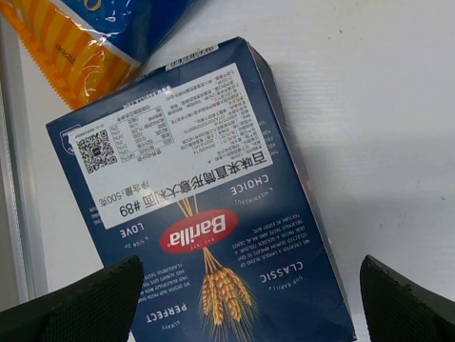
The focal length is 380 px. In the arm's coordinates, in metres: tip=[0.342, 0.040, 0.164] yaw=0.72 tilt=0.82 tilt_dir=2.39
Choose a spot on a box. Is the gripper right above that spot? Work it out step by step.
Box: at (184, 171)
Where the gripper would land: (268, 237)
Offset right in the picture ~ -0.051 m
Offset up in the picture ~ 0.039 m
Picture right, in the arm's axes = (cos(yaw), sin(yaw)) = (cos(0.72), sin(0.72)) = (0.752, 0.659)
Picture up, in the arm's axes = (-sin(yaw), cos(yaw)) = (-0.659, 0.752)
Move = offset right * picture right + offset up * picture up = -0.051 * (0.752, 0.659) + 0.039 * (-0.659, 0.752) = (-0.064, -0.004) m
Target = tip + move = (0.342, 0.040) + (-0.064, -0.004) = (0.278, 0.036) m
Distance to move = sqrt((-0.064)**2 + (-0.004)**2) = 0.064 m
Lined up (within 0.02 m)? 0.064 >= 0.02, so no
